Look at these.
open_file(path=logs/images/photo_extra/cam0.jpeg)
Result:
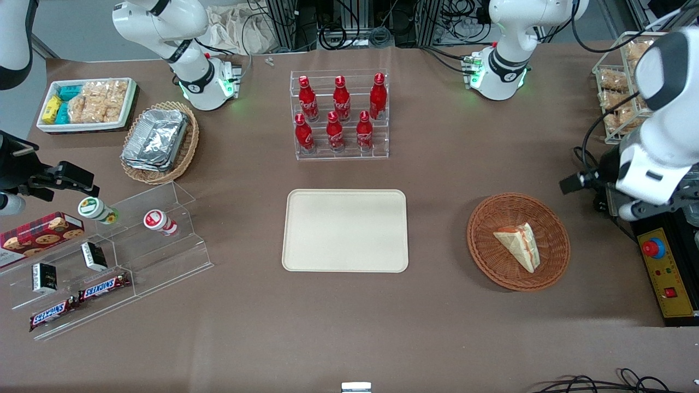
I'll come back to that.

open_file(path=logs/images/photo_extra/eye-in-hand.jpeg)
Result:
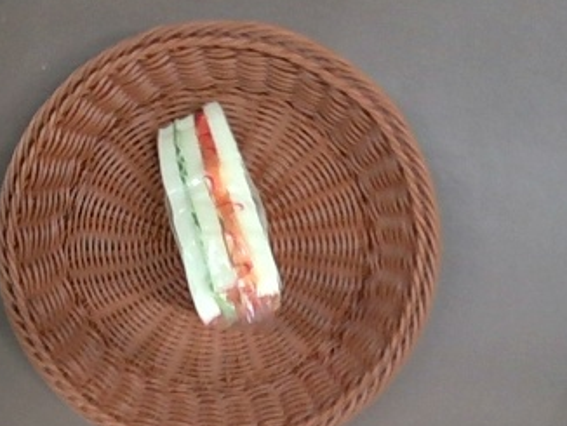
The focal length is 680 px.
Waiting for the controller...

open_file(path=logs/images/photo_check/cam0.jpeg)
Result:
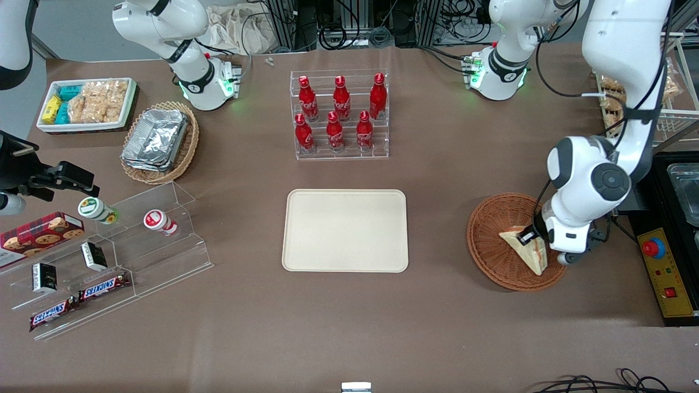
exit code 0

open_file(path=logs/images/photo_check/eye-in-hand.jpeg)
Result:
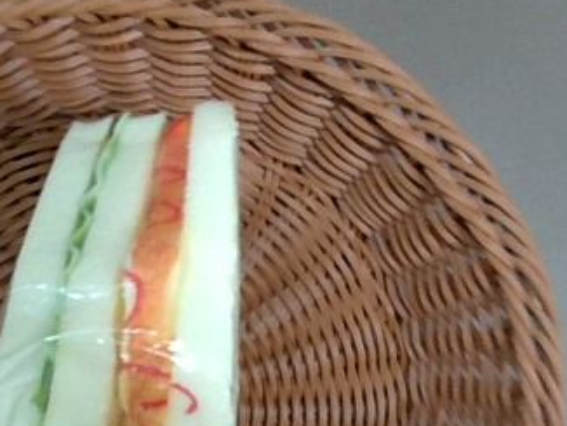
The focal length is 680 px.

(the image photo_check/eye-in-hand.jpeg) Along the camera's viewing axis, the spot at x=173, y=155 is 17 centimeters out.
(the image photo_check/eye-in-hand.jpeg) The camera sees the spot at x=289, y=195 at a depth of 25 centimeters.
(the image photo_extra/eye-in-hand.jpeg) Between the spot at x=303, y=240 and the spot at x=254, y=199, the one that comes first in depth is the spot at x=254, y=199.
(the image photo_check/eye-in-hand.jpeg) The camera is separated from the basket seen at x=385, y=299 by 26 centimeters.
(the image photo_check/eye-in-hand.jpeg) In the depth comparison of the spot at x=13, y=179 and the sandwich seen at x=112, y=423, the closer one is the sandwich seen at x=112, y=423.
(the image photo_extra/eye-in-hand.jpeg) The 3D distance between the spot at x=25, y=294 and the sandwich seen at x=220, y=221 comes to 16 centimeters.
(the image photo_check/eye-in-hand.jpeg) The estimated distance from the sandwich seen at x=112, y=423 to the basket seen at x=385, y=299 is 15 centimeters.
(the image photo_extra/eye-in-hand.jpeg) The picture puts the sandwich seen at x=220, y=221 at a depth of 40 centimeters.
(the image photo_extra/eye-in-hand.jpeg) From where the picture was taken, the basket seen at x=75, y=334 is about 47 centimeters away.
